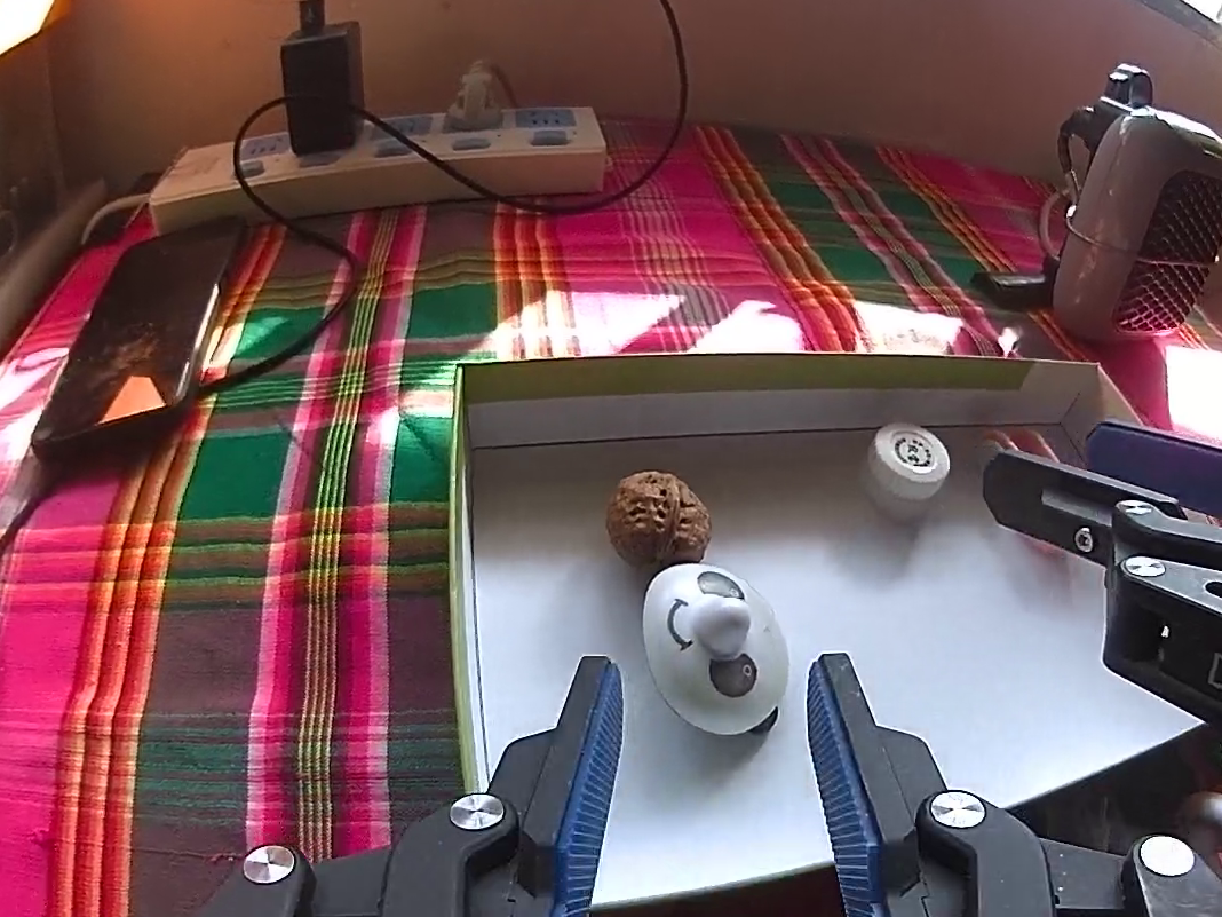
depth to the dark phone seen at (124, 387) - 19.2 centimeters
the walnut seen at (657, 521) breadth - 2.7 centimeters
the power strip depth - 32.3 centimeters
